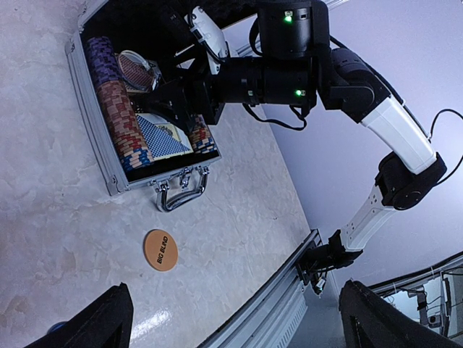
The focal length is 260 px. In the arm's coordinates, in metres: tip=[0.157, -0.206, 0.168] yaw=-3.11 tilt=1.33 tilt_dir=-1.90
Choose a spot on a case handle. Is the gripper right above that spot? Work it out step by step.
Case handle: at (166, 206)
Going straight down, the gripper lands at: (76, 308)
Error right in the picture ≈ 0.079 m
Error up in the picture ≈ 0.145 m
Picture right, in the arm's axes = (cos(yaw), sin(yaw)) = (cos(-3.11), sin(-3.11)) = (-1.000, -0.032)
Picture up, in the arm's axes = (-sin(yaw), cos(yaw)) = (0.032, -1.000)
Move = error right × picture right + error up × picture up = 0.079 × (-1.000, -0.032) + 0.145 × (0.032, -1.000) = (-0.074, -0.148) m
New position = tip + move = (0.157, -0.206) + (-0.074, -0.148) = (0.083, -0.354) m
Distance to move = √((-0.074)² + (-0.148)²) = 0.165 m
Lined up (within 0.02 m)? 0.165 ≥ 0.02, so no
